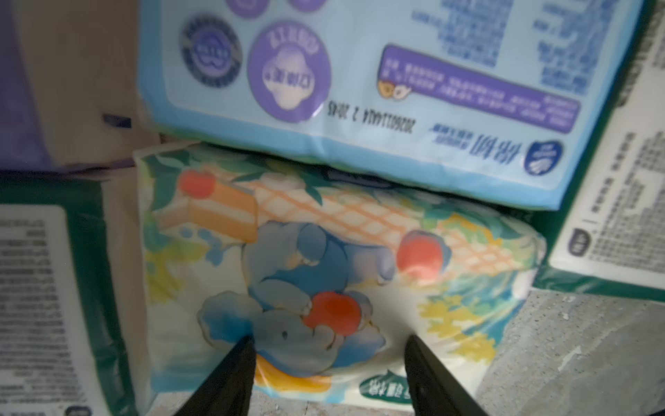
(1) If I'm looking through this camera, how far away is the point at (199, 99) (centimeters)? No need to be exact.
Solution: 7 centimeters
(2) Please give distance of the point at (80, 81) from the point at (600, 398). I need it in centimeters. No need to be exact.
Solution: 36 centimeters
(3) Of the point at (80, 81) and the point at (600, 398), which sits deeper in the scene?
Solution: The point at (600, 398)
